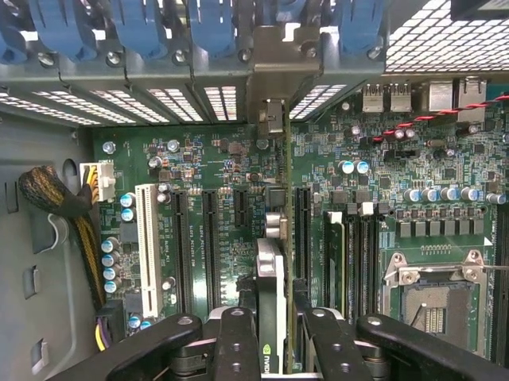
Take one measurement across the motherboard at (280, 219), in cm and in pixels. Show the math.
Actual size ≈ 27.5 cm
Edge pixels: (99, 209), (496, 231)
Size in pixels = √((496 - 99)² + (231 - 209)²) = 398 px
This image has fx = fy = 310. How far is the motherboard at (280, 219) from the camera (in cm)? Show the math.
Distance = focal length × actual size / size in pixels = 310 × 27.5 / 398 = 21.4 cm
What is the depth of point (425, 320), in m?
0.222
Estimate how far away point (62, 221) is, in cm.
16.6
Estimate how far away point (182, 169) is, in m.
0.207
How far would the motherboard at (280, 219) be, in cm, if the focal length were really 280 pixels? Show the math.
Distance = focal length × actual size / size in pixels = 280 × 27.5 / 398 = 19.3 cm
